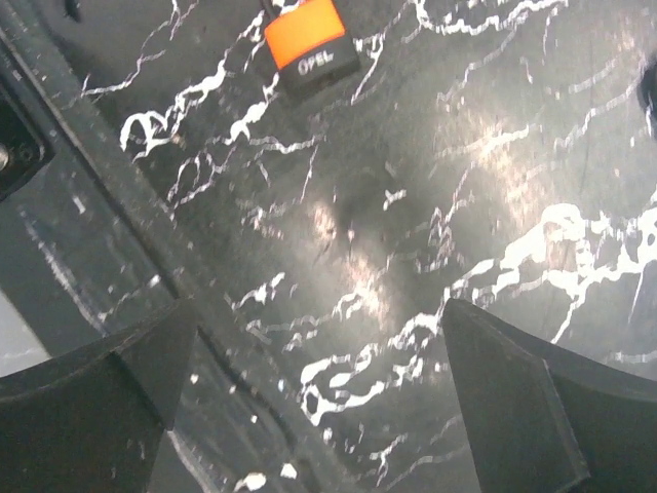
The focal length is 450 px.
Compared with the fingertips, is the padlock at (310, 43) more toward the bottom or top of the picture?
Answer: The padlock at (310, 43) is closer to the top edge than the fingertips.
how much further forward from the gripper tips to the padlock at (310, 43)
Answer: Estimated 162 millimetres.
